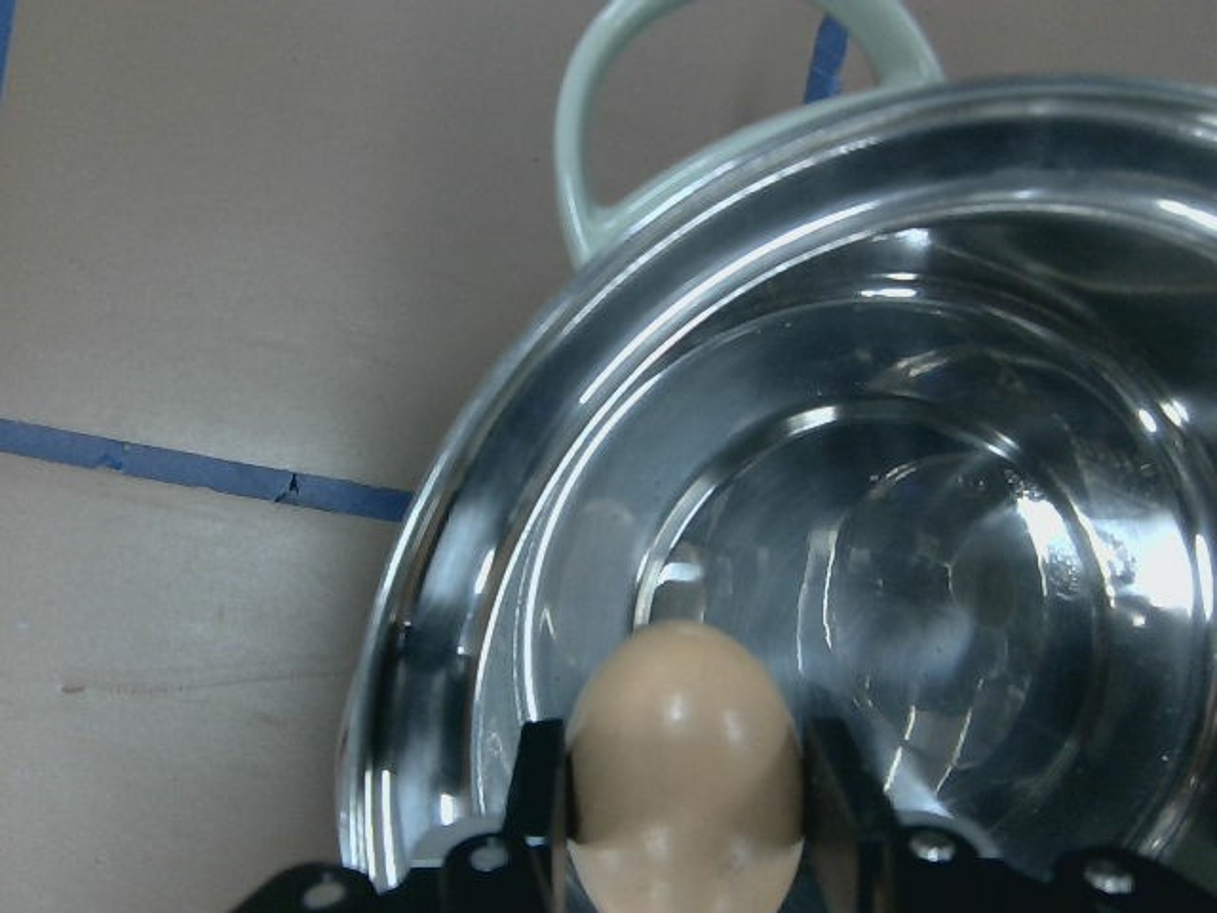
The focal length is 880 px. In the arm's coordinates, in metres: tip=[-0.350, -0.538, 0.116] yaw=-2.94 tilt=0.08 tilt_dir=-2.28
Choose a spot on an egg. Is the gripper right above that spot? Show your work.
Egg: pixel (681, 742)
Spot straight below the gripper: (681, 775)
Error right in the image: about -0.002 m
Error up in the image: about 0.013 m
Image right, in the arm's axes = (cos(yaw), sin(yaw)) = (cos(-2.94), sin(-2.94)) = (-0.980, -0.200)
Image up, in the arm's axes = (-sin(yaw), cos(yaw)) = (0.200, -0.980)
Move = error right * image right + error up * image up = -0.002 * (-0.980, -0.200) + 0.013 * (0.200, -0.980) = (0.005, -0.012) m
New position = tip + move = (-0.350, -0.538) + (0.005, -0.012) = (-0.345, -0.550) m
Distance to move = sqrt(0.005^2 + (-0.012)^2) = 0.013 m
Lined up (within 0.02 m)? 0.013 < 0.02, so yes
